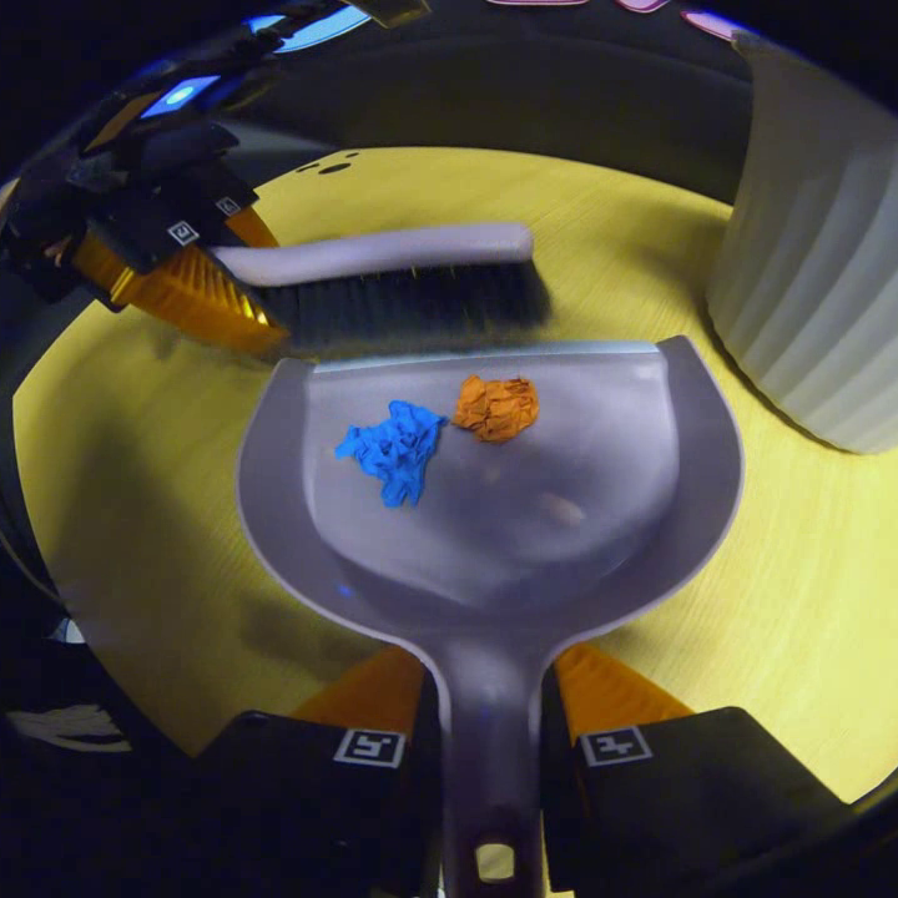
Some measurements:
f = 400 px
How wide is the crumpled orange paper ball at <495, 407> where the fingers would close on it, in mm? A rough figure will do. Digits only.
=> 37
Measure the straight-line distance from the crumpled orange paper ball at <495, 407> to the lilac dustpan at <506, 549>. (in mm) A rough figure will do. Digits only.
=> 68
